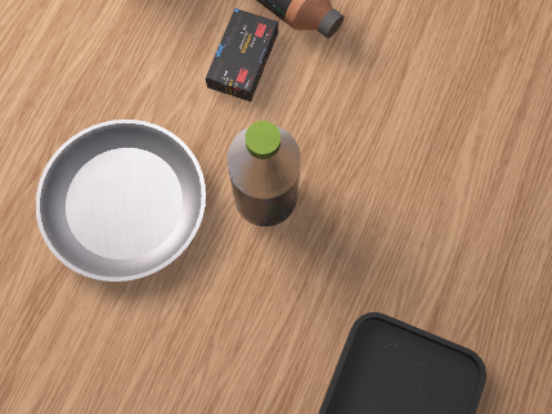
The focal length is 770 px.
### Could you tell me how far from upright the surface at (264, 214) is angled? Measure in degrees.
0

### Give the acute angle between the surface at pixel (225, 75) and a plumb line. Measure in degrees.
90

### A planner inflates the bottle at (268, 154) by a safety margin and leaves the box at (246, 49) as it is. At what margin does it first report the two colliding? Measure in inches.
2.9

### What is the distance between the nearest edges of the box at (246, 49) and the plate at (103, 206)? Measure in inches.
2.8

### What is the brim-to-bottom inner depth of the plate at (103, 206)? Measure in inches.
0.7

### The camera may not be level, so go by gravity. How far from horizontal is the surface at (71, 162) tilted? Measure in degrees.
31

